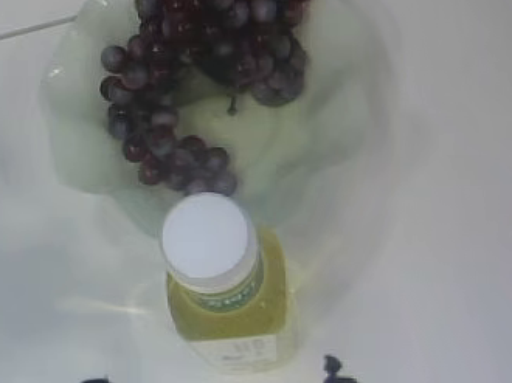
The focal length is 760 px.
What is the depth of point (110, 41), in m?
0.55
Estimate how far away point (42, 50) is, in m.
0.61
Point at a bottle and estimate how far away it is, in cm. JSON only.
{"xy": [227, 282], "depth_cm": 32.2}
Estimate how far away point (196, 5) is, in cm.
49.2
